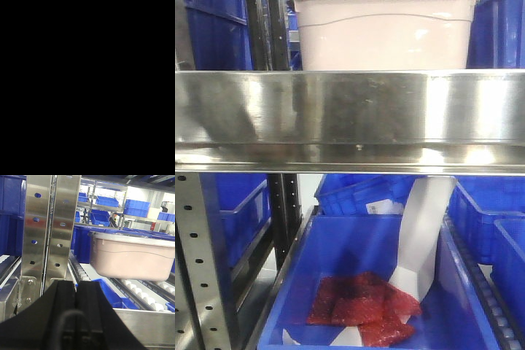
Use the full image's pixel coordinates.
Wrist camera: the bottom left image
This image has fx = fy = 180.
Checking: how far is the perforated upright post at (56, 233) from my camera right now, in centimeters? ~38.8 cm.
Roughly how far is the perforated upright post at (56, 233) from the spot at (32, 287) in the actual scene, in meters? ~0.134 m.
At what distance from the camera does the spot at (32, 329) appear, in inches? ~2.5 in.
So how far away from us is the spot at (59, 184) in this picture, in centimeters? ~34.9 cm.
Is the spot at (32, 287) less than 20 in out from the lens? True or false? True.
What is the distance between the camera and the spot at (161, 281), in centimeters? ~70.5 cm.
